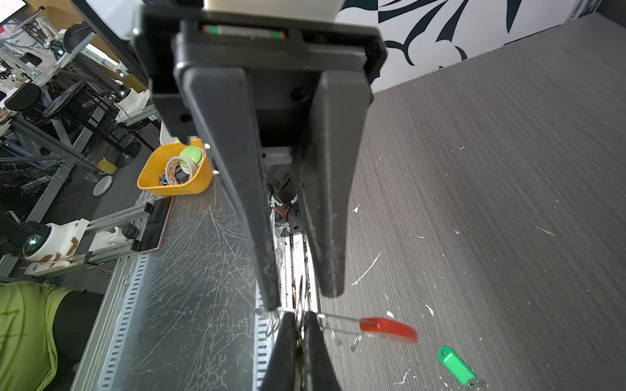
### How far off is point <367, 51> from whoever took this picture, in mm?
Maybe 100 mm.

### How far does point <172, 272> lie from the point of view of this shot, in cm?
Approximately 54.6 cm.

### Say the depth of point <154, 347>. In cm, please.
Approximately 46.5 cm.

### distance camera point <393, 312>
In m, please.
0.361 m from the camera.

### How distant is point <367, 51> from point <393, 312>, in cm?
37.6 cm

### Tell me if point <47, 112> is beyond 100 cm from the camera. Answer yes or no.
yes

